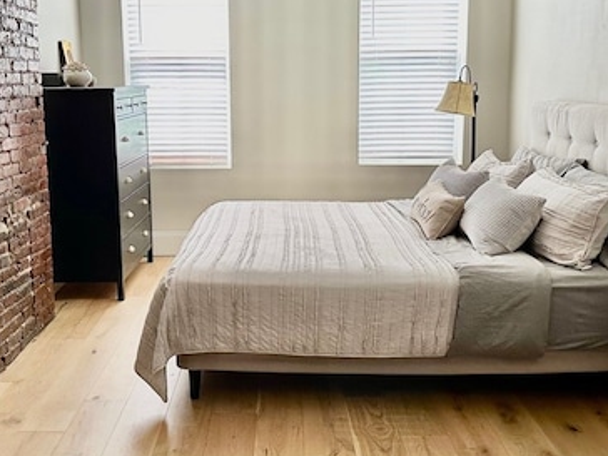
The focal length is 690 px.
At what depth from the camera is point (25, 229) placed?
3.29 meters

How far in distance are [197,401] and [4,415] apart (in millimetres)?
752

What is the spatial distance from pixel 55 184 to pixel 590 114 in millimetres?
2868

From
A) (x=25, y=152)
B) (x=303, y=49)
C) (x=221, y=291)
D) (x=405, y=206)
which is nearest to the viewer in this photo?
(x=221, y=291)

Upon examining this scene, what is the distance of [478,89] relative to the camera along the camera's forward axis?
5.01 m

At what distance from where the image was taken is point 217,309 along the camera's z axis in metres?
2.60

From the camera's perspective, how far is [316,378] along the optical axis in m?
3.05

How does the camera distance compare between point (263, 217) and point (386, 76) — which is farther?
point (386, 76)

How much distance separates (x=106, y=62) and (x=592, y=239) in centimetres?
357

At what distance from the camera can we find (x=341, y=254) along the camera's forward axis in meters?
2.88

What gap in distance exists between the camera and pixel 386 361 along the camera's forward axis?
8.97 feet

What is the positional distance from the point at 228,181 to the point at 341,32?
53.4 inches

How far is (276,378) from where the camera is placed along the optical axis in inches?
120

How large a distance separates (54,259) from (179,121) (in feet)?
5.02

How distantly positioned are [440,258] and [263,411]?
0.94 meters

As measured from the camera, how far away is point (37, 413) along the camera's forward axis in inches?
107

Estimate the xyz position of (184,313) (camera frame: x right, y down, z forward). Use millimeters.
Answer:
(-449, 317, 2590)

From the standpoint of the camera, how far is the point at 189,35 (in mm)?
4904

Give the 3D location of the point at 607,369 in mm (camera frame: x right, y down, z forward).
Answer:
(1185, 553, 2787)

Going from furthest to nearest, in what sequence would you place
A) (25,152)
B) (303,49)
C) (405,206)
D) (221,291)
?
(303,49)
(405,206)
(25,152)
(221,291)

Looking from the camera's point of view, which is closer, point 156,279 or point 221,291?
point 221,291

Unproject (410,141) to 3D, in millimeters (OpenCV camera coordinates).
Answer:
(779, -643, 5098)

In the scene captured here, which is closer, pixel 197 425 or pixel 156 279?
pixel 197 425
